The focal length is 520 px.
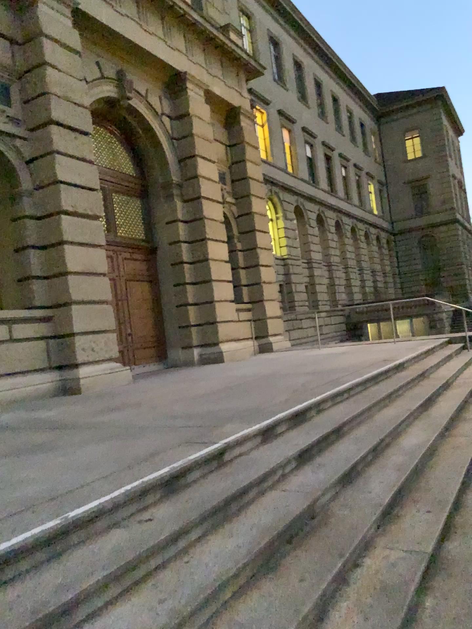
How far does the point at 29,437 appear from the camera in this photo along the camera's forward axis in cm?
434

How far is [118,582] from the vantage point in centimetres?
212

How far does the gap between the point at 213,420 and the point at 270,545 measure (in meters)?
1.66

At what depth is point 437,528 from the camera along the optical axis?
3.21 m

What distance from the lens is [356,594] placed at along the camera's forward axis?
2.44 meters

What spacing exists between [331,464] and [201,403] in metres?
1.63

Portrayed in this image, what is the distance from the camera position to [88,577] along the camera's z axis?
2.03m

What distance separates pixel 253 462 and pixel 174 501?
805mm

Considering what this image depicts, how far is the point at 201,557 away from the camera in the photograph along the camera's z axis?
7.74 ft

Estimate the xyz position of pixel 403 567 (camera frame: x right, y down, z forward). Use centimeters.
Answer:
(85, 132, 266)

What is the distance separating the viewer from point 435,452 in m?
4.64

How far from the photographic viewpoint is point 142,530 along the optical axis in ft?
7.98

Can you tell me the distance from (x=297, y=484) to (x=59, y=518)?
60.4 inches

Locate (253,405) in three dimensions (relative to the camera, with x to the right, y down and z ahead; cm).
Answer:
(16, 87, 466)

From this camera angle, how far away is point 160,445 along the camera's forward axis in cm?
364

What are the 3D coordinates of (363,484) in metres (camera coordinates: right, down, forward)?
(0.88, 1.21, 3.58)
